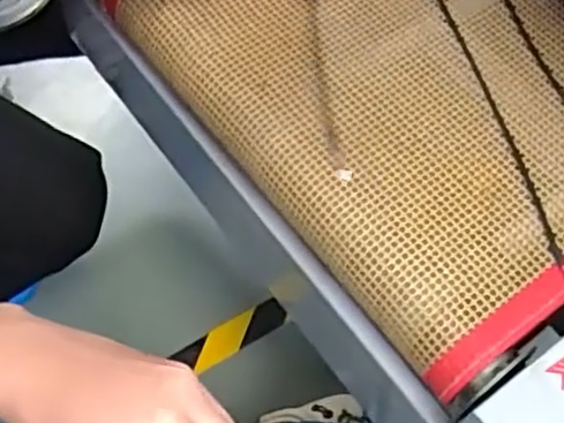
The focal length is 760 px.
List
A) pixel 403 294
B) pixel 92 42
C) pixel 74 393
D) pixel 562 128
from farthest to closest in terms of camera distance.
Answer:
pixel 92 42 → pixel 562 128 → pixel 403 294 → pixel 74 393

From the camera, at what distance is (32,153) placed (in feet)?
2.189

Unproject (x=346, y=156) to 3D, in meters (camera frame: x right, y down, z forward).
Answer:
(0.042, -0.036, 0.498)

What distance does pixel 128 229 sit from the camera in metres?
1.190

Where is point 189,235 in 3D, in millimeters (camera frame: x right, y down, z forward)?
(-136, 36, 1135)

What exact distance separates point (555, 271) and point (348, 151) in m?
0.151

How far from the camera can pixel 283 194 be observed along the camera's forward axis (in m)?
0.508

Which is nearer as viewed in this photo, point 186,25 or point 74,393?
point 74,393

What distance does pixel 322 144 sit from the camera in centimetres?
50.6

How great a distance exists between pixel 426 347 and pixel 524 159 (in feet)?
0.484

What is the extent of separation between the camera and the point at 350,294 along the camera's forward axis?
0.486 meters

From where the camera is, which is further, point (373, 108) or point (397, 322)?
point (373, 108)

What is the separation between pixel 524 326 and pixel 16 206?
17.32 inches

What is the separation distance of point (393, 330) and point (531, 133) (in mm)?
167

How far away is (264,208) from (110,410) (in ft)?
0.838

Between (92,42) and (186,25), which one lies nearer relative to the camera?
(186,25)

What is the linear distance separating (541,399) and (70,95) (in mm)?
1040

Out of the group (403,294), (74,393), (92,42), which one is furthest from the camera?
(92,42)

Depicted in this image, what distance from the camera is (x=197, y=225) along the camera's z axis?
1.139 m

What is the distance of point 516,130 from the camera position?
51.1cm

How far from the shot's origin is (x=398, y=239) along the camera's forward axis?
470 millimetres

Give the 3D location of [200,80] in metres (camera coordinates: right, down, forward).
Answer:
(-0.058, -0.094, 0.552)

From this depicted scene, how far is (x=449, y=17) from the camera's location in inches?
22.16
